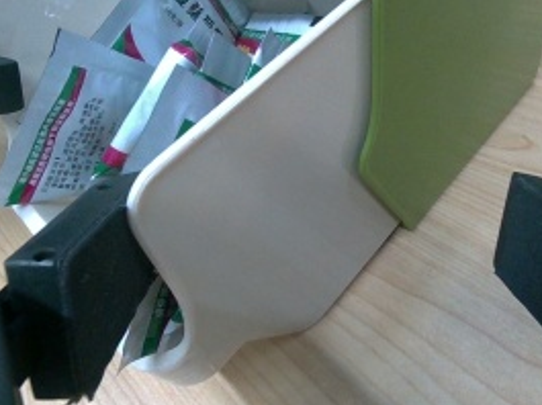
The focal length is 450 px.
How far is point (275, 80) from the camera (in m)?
0.10
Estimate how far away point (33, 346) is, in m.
0.06
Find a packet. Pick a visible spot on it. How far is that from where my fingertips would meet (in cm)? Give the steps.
Where the fingertips would meet: at (316, 203), depth ≈ 11.2 cm
Packet: at (93, 80), depth ≈ 16.4 cm
Forward = object depth - fingertip depth = 16.4 - 11.2 = 5.2 cm
Right of the fingertips ≈ -7.8 cm
Down from the fingertips ≈ -4.2 cm
Straight-line distance = √(forward² + right² + down²) = √(5.2² + (-7.8)² + (-4.2)²) = 10.3 cm
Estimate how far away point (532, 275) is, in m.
0.09
